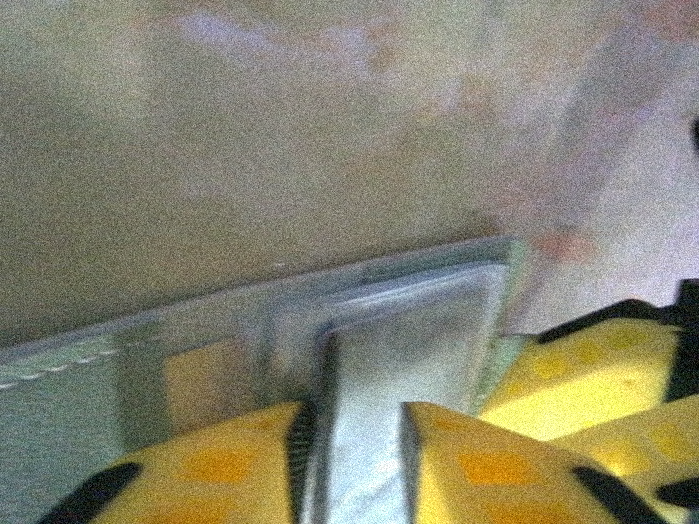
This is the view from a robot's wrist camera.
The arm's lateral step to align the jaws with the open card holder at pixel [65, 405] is 4.3 centimeters left.
